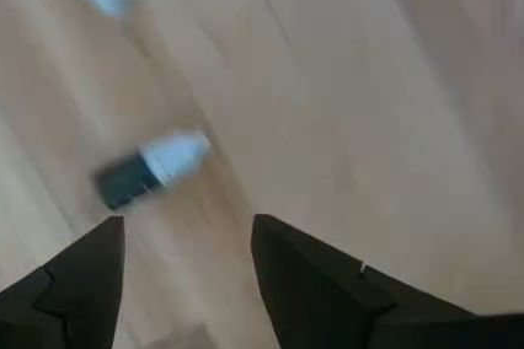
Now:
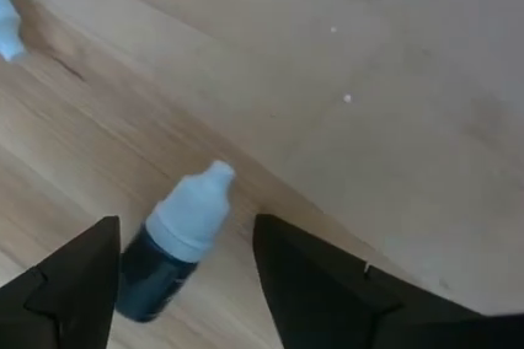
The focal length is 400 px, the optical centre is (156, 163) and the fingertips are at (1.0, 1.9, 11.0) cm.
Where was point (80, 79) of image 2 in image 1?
[144, 54]
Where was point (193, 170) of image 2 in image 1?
[182, 126]
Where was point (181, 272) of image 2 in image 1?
[149, 181]
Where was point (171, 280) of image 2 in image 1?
[140, 185]
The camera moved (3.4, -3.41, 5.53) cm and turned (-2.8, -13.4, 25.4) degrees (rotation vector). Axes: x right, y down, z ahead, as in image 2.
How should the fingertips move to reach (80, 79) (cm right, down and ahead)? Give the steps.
Same point in image 1: (144, 54)
Lens distortion: small
With the camera's turn undone = (144, 54) rotated by (2.8, 13.4, -25.4) degrees = (185, 28)
Shift in x = 185 - 80 = 105 px
Pixels from centre = 185 - 156 = 29 px
Depth = (focal length * move right - pixels from centre * move ahead) / shift = (400 * 3.4 - 29 * 5.53) / 105 = (1360 - 160.37) / 105 = 1199.63 / 105 = 11.4 cm
Right of the camera = (x - centre x) * depth / focal length = (80 - 156) * 11.4 / 400 = -2.2 cm
Down from the camera = (y - centre y) * depth / focal length = (79 - 163) * 11.4 / 400 = -2.4 cm
From the fingertips = (right, down, depth) - fingertips = (-2.2, -2.4, 11.4) - (1.0, 1.9, 11.0) = (-3.2, -4.3, 0.4) cm
Between the fingers? no
